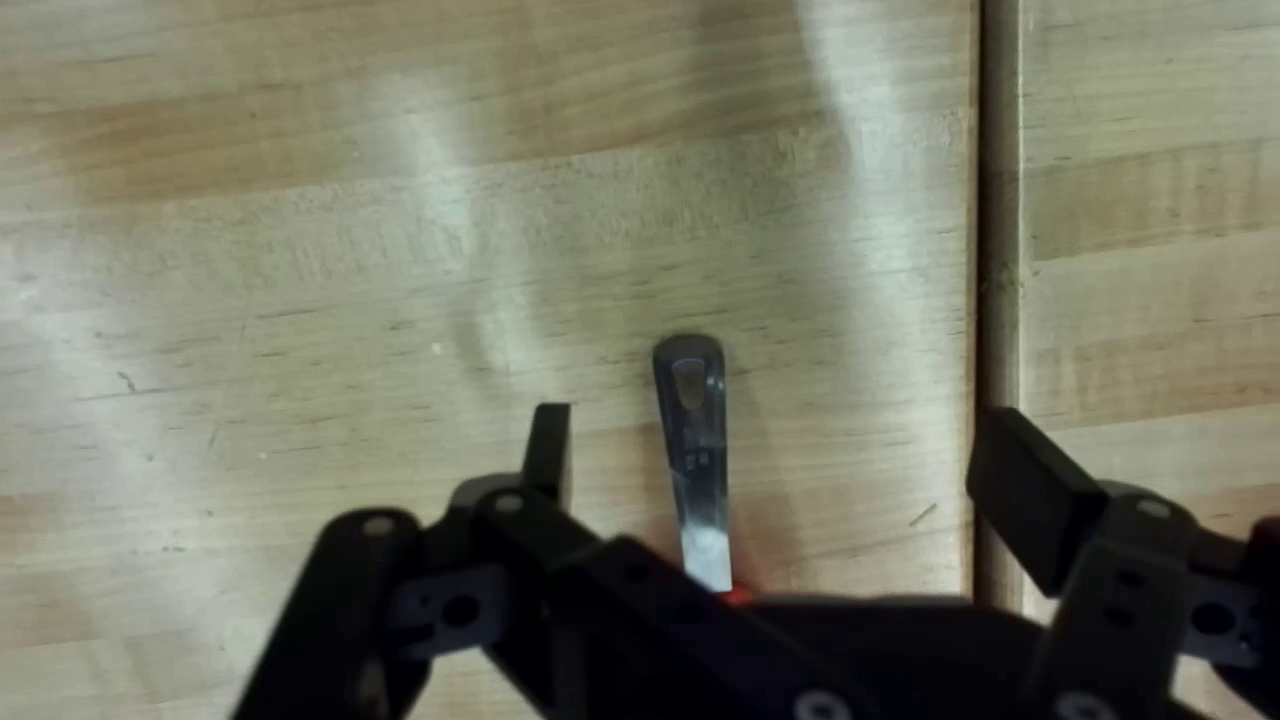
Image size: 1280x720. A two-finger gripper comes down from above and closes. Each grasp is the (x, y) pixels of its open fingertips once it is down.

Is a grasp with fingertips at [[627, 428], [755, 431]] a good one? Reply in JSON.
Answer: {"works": true}

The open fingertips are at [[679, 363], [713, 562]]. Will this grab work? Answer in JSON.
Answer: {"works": false, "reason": "slips"}

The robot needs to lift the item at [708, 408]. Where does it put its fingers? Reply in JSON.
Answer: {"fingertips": [[623, 447], [761, 447]]}

